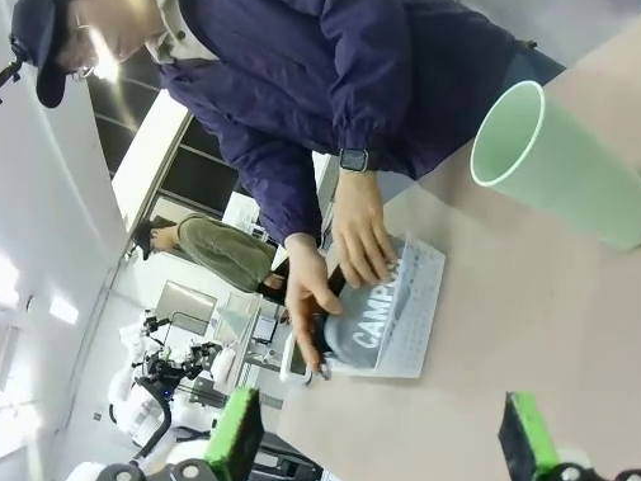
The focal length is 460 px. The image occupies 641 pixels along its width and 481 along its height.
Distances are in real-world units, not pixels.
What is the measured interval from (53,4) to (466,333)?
31.23 inches

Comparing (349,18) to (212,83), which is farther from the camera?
(212,83)

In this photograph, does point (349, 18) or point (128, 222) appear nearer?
point (349, 18)

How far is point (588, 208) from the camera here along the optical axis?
0.308 metres

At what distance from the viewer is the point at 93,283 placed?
511.0 centimetres

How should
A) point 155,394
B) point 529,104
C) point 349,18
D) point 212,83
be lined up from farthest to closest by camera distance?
point 155,394 > point 212,83 > point 349,18 > point 529,104

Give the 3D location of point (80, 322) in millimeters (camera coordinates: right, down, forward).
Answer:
(-2911, 961, 4969)

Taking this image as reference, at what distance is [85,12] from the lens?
639 millimetres

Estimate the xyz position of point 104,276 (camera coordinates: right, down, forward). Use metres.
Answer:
(-2.832, 0.441, 5.551)

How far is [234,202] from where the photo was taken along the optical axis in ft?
17.004

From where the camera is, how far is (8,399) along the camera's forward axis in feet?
10.003

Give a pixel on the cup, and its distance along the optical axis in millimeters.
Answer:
(569, 173), 289 millimeters

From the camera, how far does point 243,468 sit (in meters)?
0.129

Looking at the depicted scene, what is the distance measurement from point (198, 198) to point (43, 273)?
3004 mm

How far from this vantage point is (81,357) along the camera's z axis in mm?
5314

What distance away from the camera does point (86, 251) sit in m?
4.504

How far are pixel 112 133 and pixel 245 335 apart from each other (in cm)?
451.5

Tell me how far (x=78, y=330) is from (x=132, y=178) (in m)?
2.227
